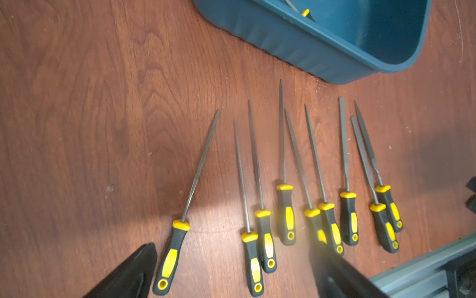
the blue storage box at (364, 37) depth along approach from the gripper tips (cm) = 19.9
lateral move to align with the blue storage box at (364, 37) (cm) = right 17.2
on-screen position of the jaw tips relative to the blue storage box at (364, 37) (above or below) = below
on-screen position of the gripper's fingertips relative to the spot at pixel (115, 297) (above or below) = above
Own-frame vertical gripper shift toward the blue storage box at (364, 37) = up
